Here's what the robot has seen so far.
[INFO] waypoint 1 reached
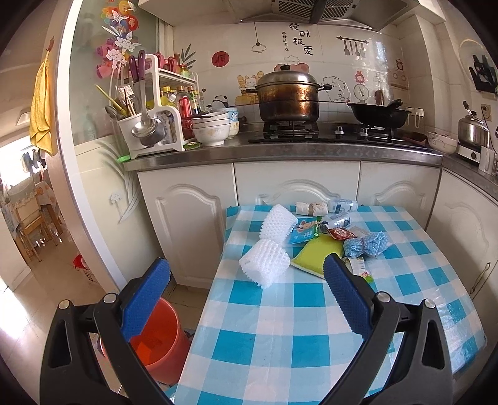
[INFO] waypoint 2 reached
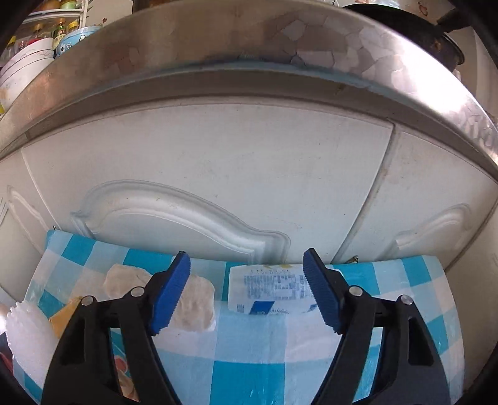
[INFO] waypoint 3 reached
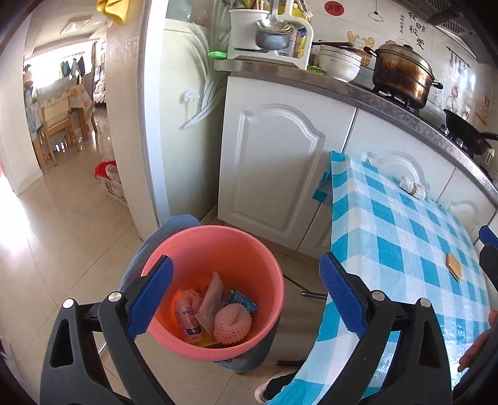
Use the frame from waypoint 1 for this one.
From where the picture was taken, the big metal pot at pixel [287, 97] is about 23.8 inches away.
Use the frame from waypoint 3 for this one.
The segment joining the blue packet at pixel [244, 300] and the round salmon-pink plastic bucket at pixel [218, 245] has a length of 5.2 inches.
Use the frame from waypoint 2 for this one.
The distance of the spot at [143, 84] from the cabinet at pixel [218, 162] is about 2.8 inches.
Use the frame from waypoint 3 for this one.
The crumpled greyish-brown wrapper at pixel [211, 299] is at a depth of 13.3 inches.
